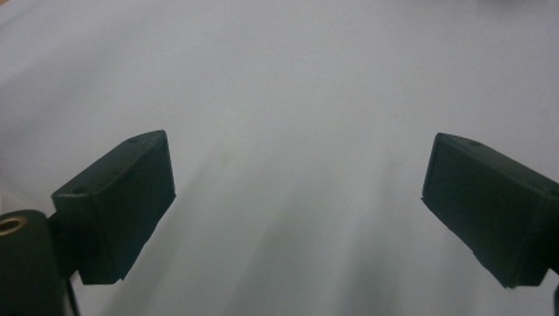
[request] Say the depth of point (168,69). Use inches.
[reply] ~8.2 inches
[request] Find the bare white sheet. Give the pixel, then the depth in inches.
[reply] (290,99), 7.0 inches
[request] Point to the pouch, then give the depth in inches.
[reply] not in view
